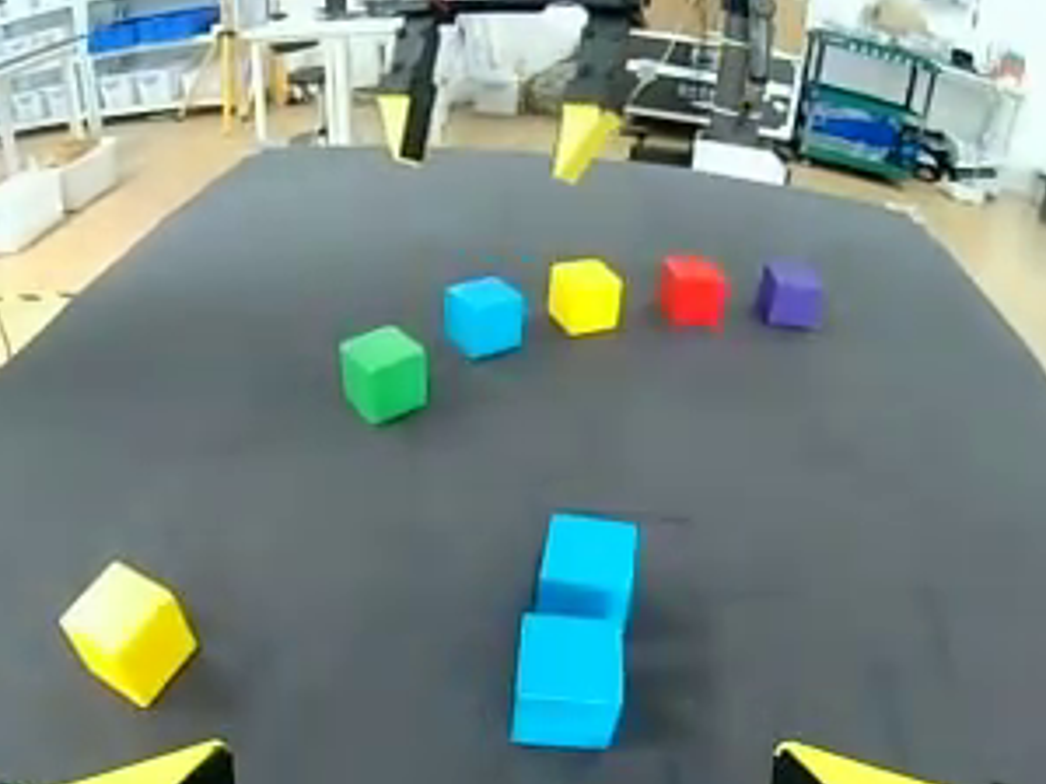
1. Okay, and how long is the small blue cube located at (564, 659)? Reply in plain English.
Estimated 4.1 centimeters.
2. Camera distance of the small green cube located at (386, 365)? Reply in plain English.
It's 31.9 centimeters away.
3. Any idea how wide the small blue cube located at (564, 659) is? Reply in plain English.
Around 2.9 centimeters, I'd say.
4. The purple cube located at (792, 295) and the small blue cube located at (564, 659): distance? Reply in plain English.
30.9 centimeters
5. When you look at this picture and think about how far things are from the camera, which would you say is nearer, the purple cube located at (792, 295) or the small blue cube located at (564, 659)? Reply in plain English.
I'd say the small blue cube.
